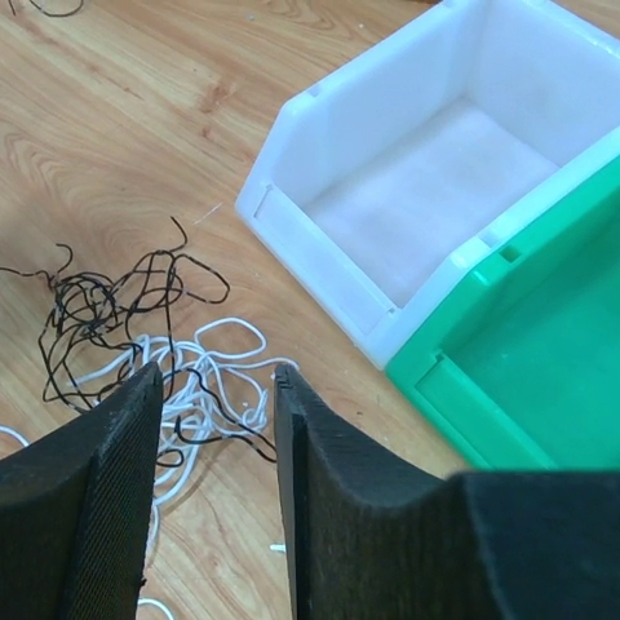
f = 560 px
Q1. By how much, and which way, is the white bin at <442, 138> off to the side of the gripper?
A1. Right: 5.1 in

Q2. So is the green bin at <598, 358> left of the fingers, or right of them?
A2. Right

Q3. how far is the white bin at <442, 138> in front of gripper along the direction its pointing
A3. Roughly 8.6 in

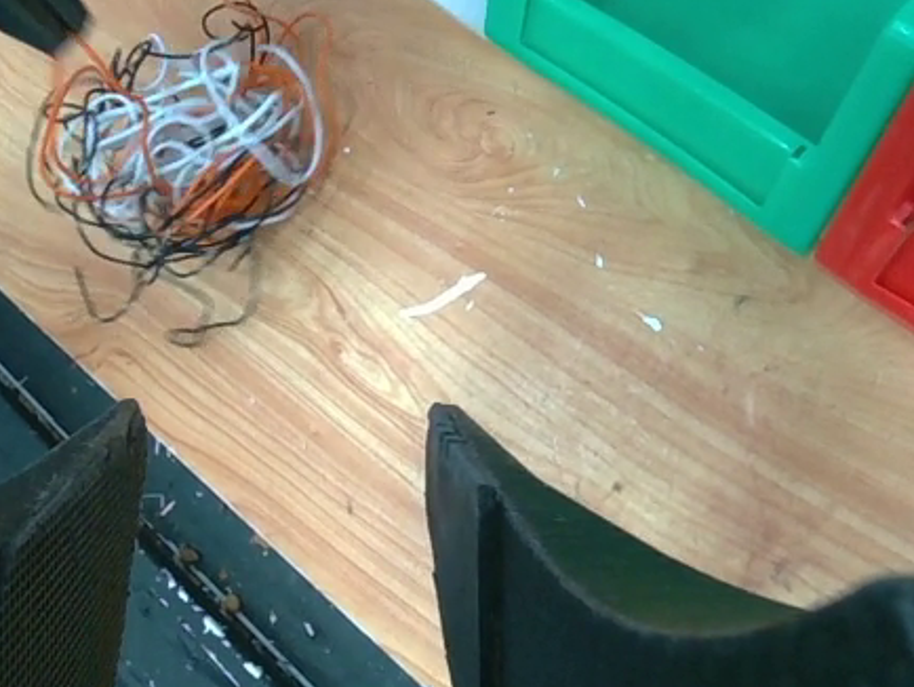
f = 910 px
Q4. By how much, and which way, is the small white scrap at <466, 283> off to the side of the gripper?
A4. Right: 2.1 in

Q5. how far is the small white scrap at <466, 283> in front of gripper along the direction its pointing
A5. Roughly 5.0 in

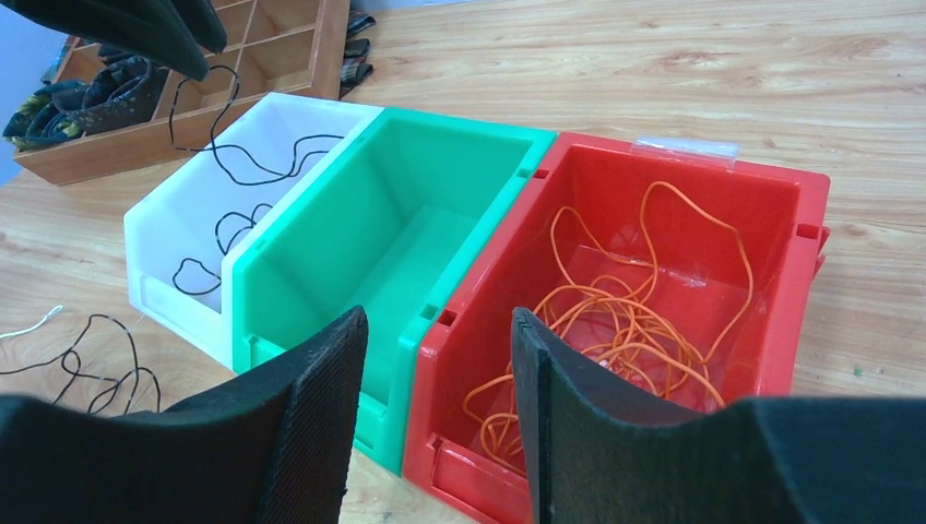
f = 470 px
Q6. By how much, and which way, is the white bin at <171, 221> off to the side of the gripper?
A6. Left: 7.5 in

Q7. how far is the white bin in front of gripper along the direction its pointing
A7. Roughly 5.7 in

